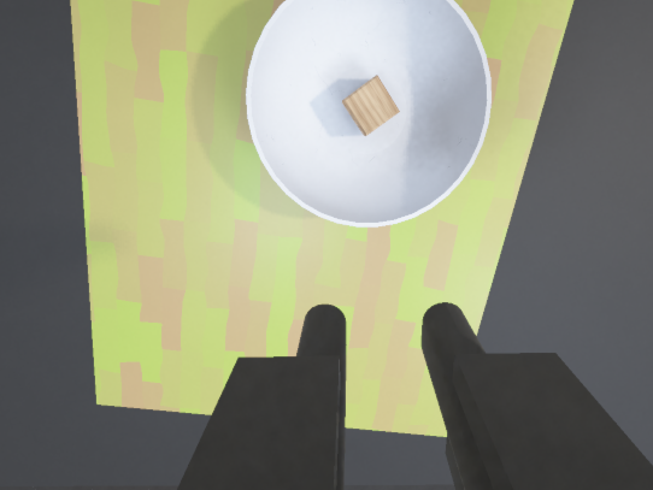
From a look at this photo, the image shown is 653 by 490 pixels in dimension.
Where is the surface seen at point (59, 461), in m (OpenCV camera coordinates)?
(-0.276, 0.226, 0.407)

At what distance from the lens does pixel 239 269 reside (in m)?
0.332

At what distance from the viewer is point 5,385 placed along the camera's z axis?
379 mm

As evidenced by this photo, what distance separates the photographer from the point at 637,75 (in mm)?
271

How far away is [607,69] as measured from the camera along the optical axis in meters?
0.271

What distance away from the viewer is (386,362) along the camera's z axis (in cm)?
35.8

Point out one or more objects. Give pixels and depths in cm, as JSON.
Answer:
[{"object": "bowl", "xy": [340, 57], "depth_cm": 27.1}, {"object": "cube", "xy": [370, 106], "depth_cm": 25.5}]

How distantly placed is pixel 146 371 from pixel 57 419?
0.111m

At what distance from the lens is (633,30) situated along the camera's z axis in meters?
0.262

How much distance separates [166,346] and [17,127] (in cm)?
21.4

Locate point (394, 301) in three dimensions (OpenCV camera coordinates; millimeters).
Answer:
(64, 53, 337)

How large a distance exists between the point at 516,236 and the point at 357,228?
0.142 metres

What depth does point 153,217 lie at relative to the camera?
0.320 m

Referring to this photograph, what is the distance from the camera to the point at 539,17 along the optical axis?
0.261 m

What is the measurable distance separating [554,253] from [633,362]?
157 millimetres
